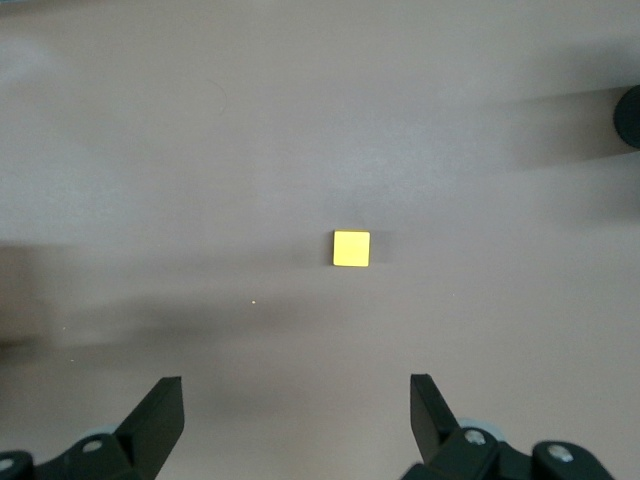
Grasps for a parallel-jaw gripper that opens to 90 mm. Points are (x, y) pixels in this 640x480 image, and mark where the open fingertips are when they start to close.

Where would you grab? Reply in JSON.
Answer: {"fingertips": [[327, 245], [373, 248]]}

